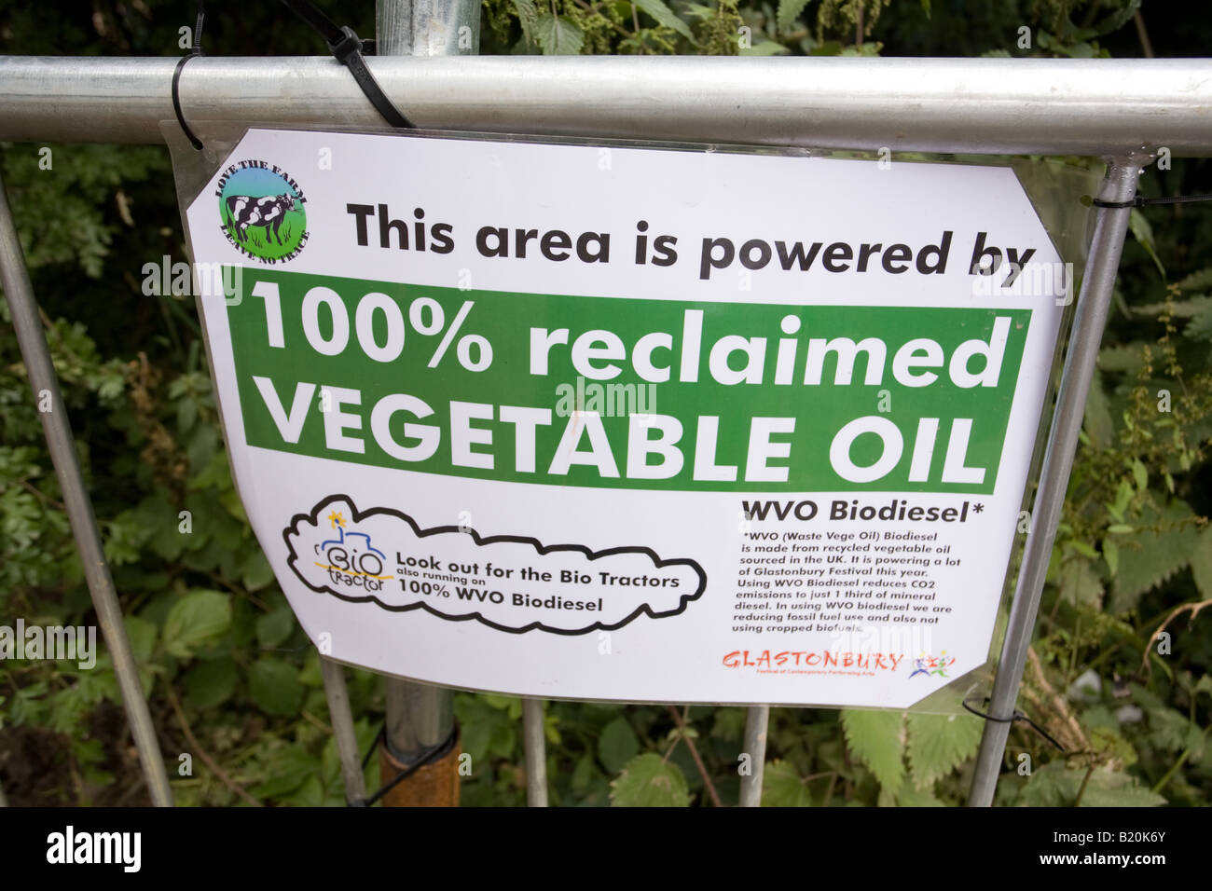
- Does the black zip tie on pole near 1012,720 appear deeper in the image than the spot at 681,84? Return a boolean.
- true
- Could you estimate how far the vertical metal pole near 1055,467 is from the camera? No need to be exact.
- The camera is 495 mm from the vertical metal pole near 1055,467.
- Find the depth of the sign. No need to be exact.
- Somewhere near 490 mm.
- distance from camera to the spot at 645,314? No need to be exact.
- Somewhere near 473 mm.
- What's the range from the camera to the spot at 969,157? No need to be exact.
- It's 460 mm away.
